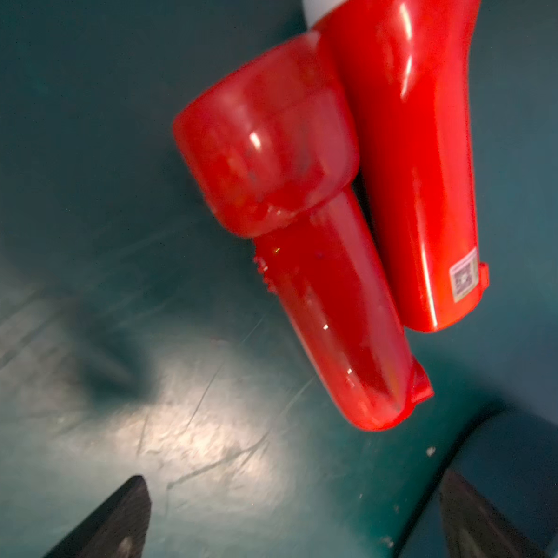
<question>What translation of the gripper, in its own frame, lands the fingertips on the all-red flashlight near (310, 241)? Roughly is fine.</question>
<answer>right: 0 centimetres, up: 6 centimetres, forward: 2 centimetres</answer>
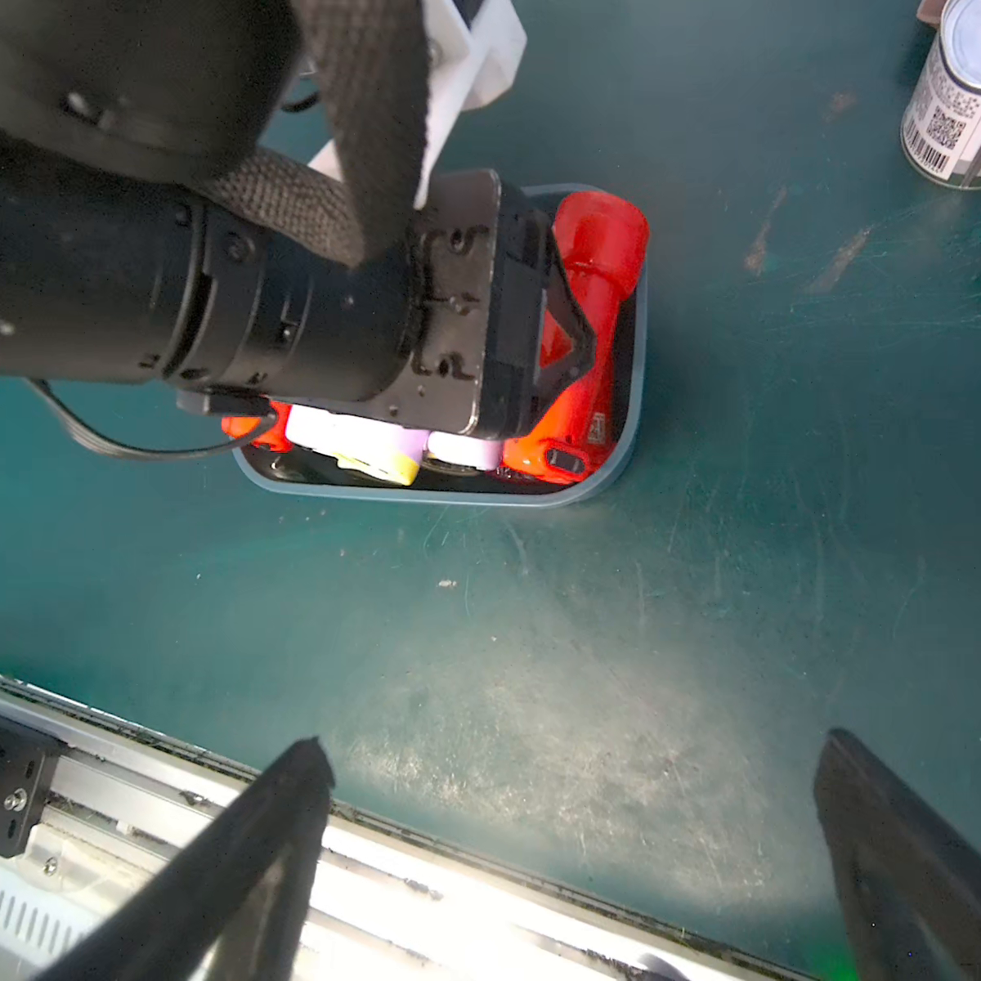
<question>What translation of the gripper, in its own frame, lands the fingertips on the red flashlight near (598, 246)? Roughly is fine.</question>
<answer>right: 2 centimetres, up: 6 centimetres, forward: 20 centimetres</answer>
